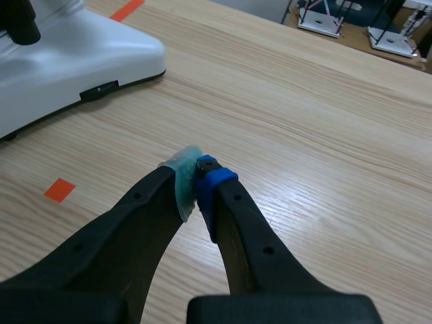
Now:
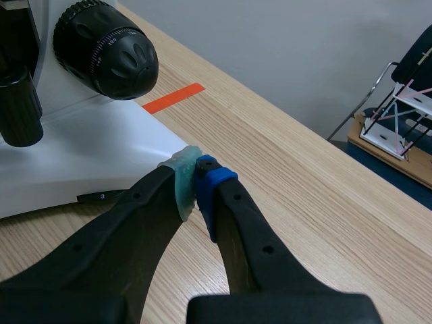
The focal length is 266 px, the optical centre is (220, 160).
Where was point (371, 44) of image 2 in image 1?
out of view
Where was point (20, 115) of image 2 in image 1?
[24, 11]
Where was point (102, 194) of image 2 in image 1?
[99, 87]
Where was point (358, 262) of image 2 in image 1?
[302, 90]
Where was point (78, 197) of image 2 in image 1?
[81, 94]
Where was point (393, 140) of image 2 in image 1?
[327, 22]
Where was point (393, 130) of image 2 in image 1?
[325, 12]
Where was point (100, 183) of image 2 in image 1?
[95, 77]
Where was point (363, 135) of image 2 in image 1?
[300, 24]
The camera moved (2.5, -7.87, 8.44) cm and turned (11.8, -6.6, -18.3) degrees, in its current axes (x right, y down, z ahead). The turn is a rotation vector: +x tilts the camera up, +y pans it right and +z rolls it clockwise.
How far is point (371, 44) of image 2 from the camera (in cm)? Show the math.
Same point in image 1: out of view, so can't triangulate
Depth ≈ 99.0 cm
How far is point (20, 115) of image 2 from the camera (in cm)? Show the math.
Same point in image 1: (24, 11)
Lens distortion: small
Corrected for the turn = (24, 11) rotated by (-11.8, 6.6, 18.3) degrees = (122, 42)
Shift in x = 122 - 20 = 102 px
Pixels from centre = 122 - 220 = -98 px
Depth = (focal length * move right - pixels from centre * move ahead) / shift = (266 * 2.5 - (-98) * 8.44) / 102 = (665 - (-827.12)) / 102 = 1492.12 / 102 = 14.6 cm
